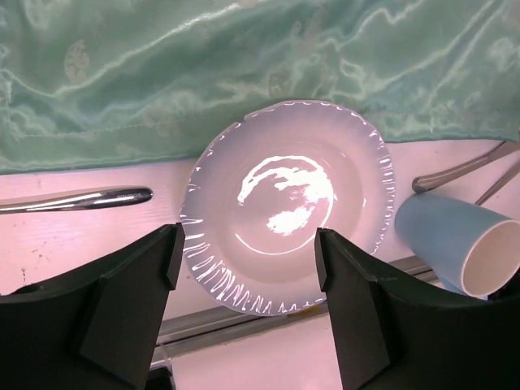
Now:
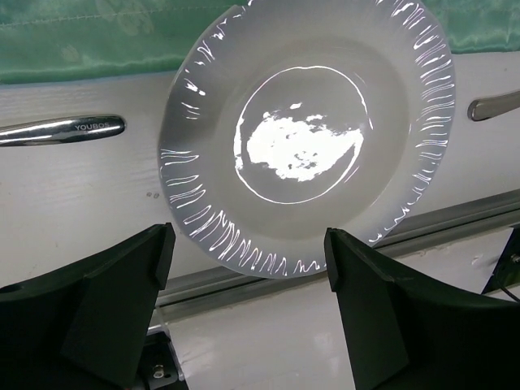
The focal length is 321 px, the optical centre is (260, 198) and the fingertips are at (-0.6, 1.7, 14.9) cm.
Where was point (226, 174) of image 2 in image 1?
[226, 232]
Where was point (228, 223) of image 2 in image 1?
[226, 270]
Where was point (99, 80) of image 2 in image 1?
[140, 165]
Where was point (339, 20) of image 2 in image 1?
[306, 128]
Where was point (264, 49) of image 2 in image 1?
[255, 148]
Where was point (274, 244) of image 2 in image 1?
[262, 287]
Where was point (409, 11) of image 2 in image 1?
[354, 120]
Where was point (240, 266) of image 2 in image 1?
[235, 306]
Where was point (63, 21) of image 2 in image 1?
[120, 129]
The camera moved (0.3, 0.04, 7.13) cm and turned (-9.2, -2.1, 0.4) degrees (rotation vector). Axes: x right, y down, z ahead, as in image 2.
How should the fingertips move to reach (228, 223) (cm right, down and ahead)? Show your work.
Match in image 1: (226, 270)
Lens distortion: small
With the camera's turn undone = (226, 270) rotated by (9.2, 2.1, -0.4) degrees = (239, 217)
Shift in x = 239 - 228 = 11 px
Pixels from centre = 239 - 260 = -21 px
Depth = (focal length * move right - pixels from centre * move ahead) / shift = (321 * 0.3 - (-21) * 7.13) / 11 = (96.3 - (-149.73)) / 11 = 246.03 / 11 = 22.4 cm
Right of the camera = (x - centre x) * depth / focal length = (228 - 260) * 22.4 / 321 = -2.2 cm
Down from the camera = (y - centre y) * depth / focal length = (223 - 198) * 22.4 / 321 = 1.7 cm
Offset = (right, down, depth) - fingertips = (-2.2, 1.7, 22.4) - (-0.6, 1.7, 14.9) = (-1.6, 0.0, 7.5) cm
Between the fingers? no
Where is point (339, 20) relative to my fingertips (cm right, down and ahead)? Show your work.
Match in image 1: (306, 128)
Lens distortion: small
With the camera's turn undone = (306, 128) rotated by (9.2, 2.1, -0.4) degrees = (320, 71)
Shift in y = 71 - 20 = 51 px
Pixels from centre = 71 - 198 = -127 px
Depth = (focal length * move down - pixels from centre * move ahead) / shift = (321 * 0.04 - (-127) * 7.13) / 51 = (12.84 - (-905.51)) / 51 = 918.35 / 51 = 18.0 cm
Right of the camera = (x - centre x) * depth / focal length = (339 - 260) * 18.0 / 321 = 4.4 cm
Down from the camera = (y - centre y) * depth / focal length = (20 - 198) * 18.0 / 321 = -10.0 cm
Offset = (right, down, depth) - fingertips = (4.4, -10.0, 18.0) - (-0.6, 1.7, 14.9) = (5.0, -11.7, 3.1) cm
Between the fingers? no
